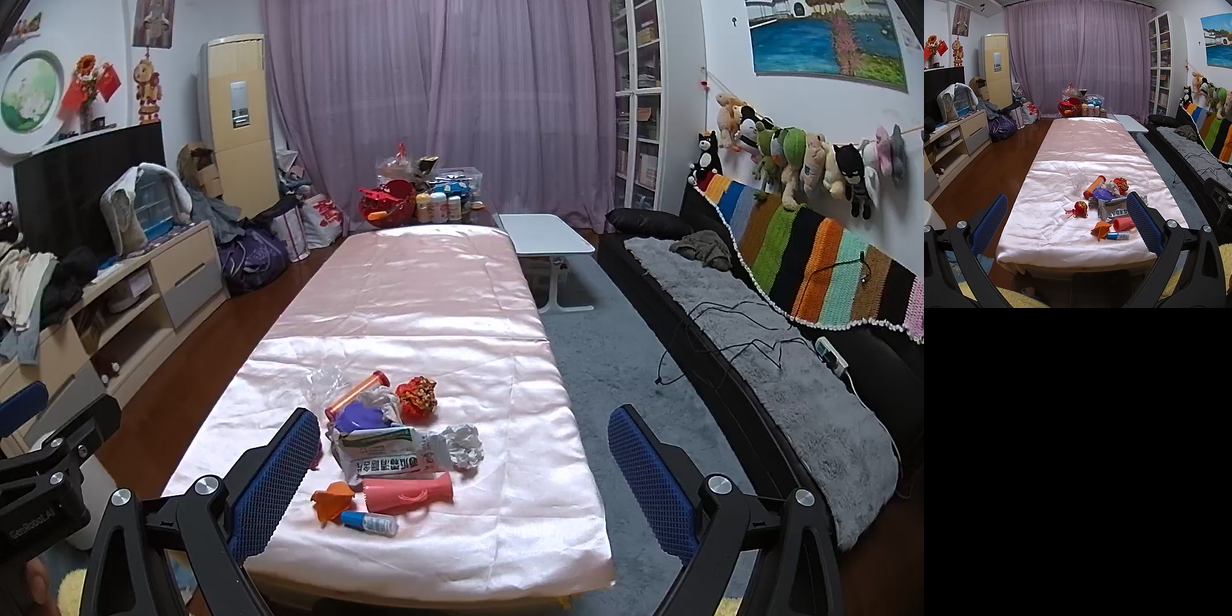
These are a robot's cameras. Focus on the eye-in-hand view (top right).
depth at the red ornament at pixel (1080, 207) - 37.4 centimeters
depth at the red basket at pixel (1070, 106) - 119.7 centimeters
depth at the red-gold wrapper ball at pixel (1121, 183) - 43.8 centimeters
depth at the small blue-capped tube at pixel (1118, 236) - 30.4 centimeters
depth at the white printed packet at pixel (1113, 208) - 35.9 centimeters
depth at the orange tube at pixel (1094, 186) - 44.8 centimeters
